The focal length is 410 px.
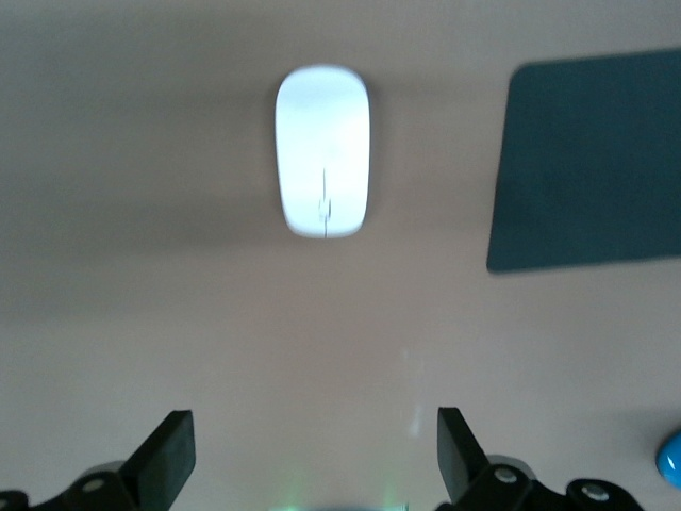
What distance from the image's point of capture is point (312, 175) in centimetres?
27.9

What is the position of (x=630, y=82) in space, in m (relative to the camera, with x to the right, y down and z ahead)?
(0.182, -0.113, 0.260)

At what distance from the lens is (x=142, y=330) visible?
1.198ft

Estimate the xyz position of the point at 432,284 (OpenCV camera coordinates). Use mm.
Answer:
(75, 21, 348)

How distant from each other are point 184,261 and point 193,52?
153mm

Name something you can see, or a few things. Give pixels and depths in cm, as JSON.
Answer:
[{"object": "mouse", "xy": [322, 151], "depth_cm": 26.9}]

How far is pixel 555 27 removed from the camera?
240 millimetres

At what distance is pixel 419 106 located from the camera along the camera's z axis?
26.3 centimetres

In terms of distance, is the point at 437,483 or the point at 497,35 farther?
the point at 437,483

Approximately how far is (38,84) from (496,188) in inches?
11.97

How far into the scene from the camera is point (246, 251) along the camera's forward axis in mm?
322

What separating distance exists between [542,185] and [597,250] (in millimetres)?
86

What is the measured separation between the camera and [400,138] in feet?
0.90

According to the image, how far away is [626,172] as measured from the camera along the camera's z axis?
0.968 feet

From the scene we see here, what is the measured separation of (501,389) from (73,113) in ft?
1.46

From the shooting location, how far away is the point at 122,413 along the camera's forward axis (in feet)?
1.42

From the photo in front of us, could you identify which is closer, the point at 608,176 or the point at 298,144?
the point at 298,144

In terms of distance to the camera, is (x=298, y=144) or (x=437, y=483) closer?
(x=298, y=144)
